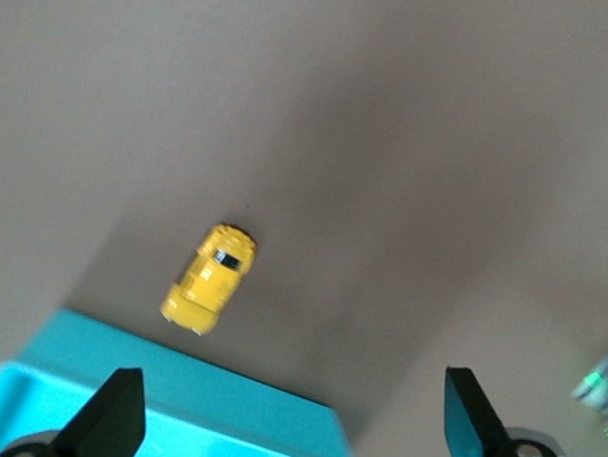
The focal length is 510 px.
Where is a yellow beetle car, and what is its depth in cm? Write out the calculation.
Pixel: (196, 298)
Opposite edges: (180, 326), (240, 230)
Span in pixels = √((240 - 180)² + (326 - 230)²) = 113 px
Real span ≈ 10.1 cm
Depth = focal length · real span / span in pixels = 510 · 10.1 / 113 = 45.6 cm
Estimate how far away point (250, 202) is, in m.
0.468
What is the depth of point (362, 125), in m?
0.465
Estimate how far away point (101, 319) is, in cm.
47.5
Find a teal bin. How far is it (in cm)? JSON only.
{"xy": [228, 435], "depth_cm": 42.0}
